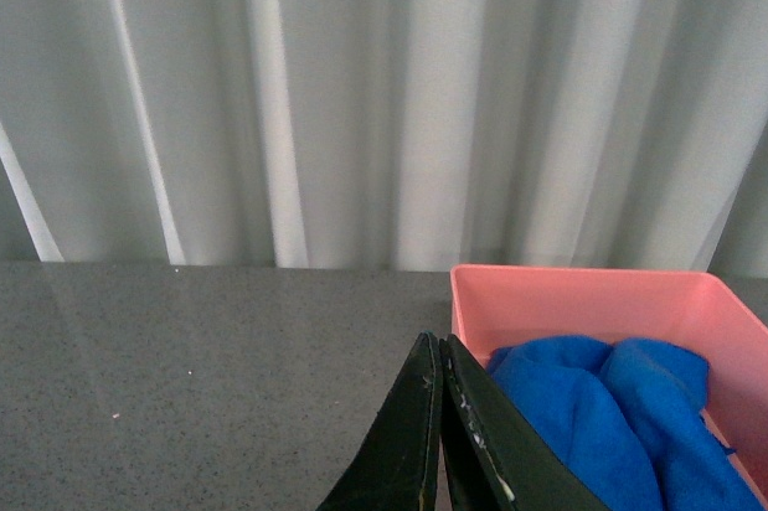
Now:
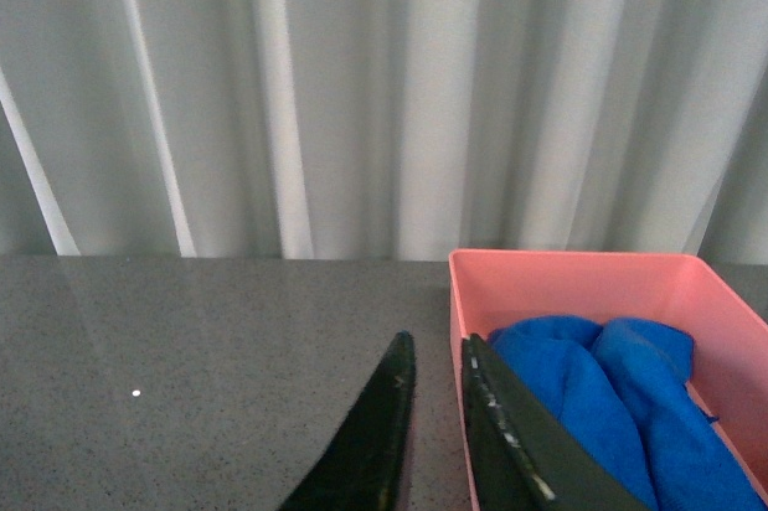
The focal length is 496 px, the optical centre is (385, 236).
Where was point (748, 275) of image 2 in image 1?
[761, 290]
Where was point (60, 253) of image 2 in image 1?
[42, 259]
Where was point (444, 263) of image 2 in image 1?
[445, 274]
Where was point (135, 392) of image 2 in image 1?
[115, 414]
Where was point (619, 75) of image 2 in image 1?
[632, 80]
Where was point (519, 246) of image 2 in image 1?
[523, 257]
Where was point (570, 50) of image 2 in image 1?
[580, 53]
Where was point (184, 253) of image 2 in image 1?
[172, 261]
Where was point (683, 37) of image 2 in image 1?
[699, 41]
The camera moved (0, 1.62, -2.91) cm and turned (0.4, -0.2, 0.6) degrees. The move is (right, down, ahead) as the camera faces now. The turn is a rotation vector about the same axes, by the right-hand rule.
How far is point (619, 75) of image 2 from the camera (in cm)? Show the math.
Same point in image 1: (632, 80)
Lens distortion: small
Corrected for the turn = (632, 80) rotated by (-0.4, 0.2, -0.6) degrees = (632, 81)
Shift in x = 632 − 619 = 13 px
Pixels from centre = 632 − 385 = 247 px
Depth = (focal length × move right − pixels from centre × move ahead) ÷ shift = (496 × 0 − 247 × (-2.91)) ÷ 13 = (0 − (-718.77)) ÷ 13 = 718.77 ÷ 13 = 55.3 cm
